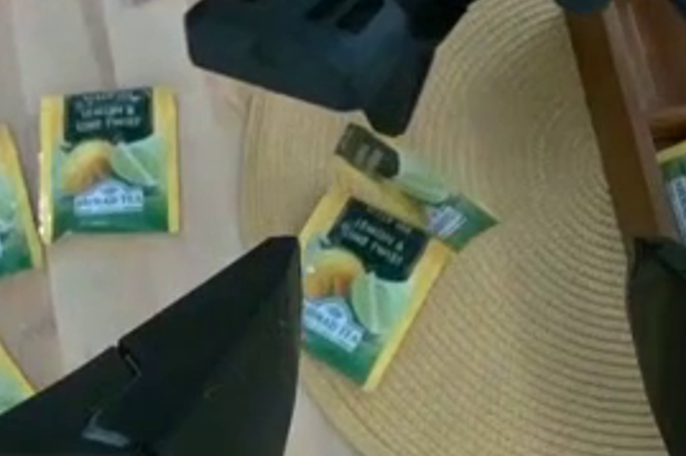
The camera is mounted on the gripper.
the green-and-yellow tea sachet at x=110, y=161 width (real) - 0.065 meters
